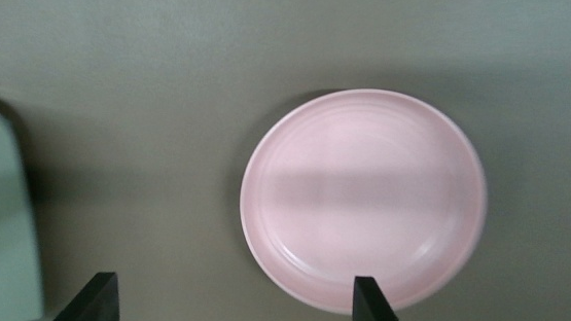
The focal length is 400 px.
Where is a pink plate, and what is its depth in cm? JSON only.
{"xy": [364, 183], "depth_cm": 34.8}
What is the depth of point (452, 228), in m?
0.348
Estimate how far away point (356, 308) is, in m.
0.145
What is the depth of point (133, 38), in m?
0.330
